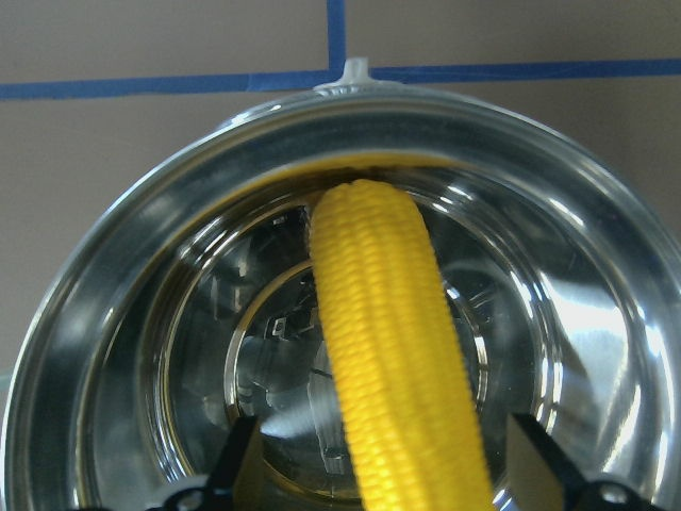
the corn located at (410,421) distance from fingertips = 23 mm.
